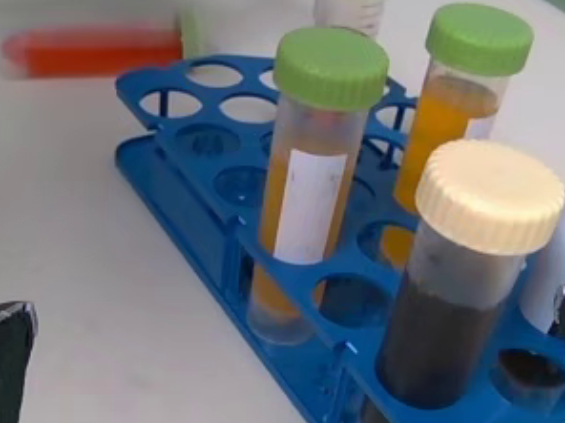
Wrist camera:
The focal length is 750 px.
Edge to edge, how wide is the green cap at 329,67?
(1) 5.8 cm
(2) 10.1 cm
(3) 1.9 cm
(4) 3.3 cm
(4) 3.3 cm

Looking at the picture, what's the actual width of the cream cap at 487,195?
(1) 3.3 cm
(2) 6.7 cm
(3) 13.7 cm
(1) 3.3 cm

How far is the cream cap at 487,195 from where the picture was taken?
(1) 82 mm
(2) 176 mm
(2) 176 mm

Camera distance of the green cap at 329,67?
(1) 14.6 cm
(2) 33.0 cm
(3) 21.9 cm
(3) 21.9 cm

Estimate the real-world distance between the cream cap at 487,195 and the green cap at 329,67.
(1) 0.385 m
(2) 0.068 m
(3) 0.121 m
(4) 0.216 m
(2) 0.068 m

